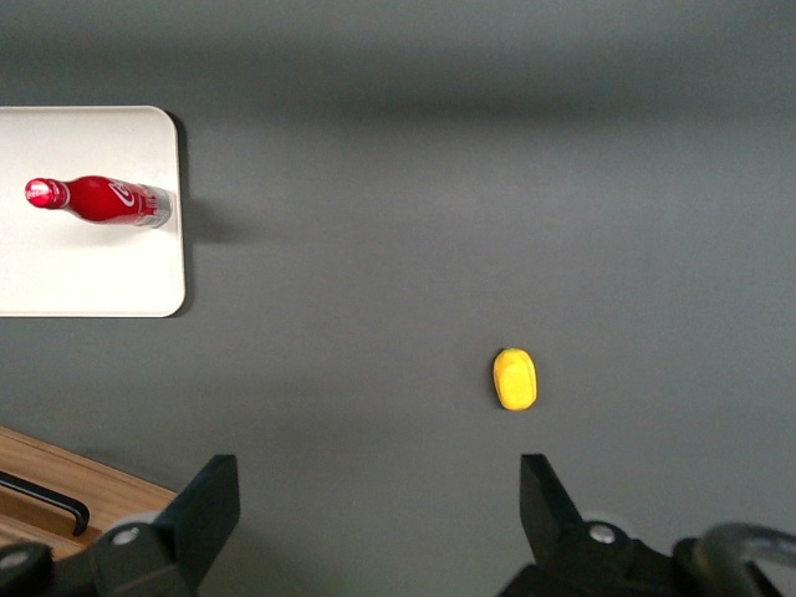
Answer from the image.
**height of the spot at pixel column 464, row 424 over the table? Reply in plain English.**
Its height is 0.0 cm.

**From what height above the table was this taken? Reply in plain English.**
The camera is at 61.9 cm.

